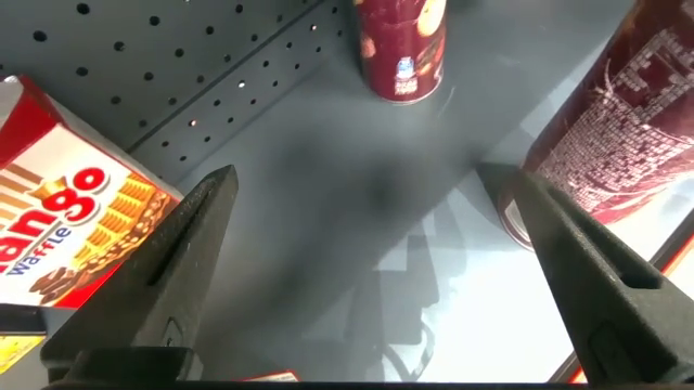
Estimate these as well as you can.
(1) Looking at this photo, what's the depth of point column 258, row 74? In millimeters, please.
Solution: 279 mm
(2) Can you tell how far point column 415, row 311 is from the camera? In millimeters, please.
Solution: 232 mm
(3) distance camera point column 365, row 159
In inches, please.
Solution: 11.0 in
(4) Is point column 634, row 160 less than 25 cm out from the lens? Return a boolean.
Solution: true
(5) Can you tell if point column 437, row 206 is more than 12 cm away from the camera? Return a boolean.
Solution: true
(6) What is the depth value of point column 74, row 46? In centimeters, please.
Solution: 18.3 cm
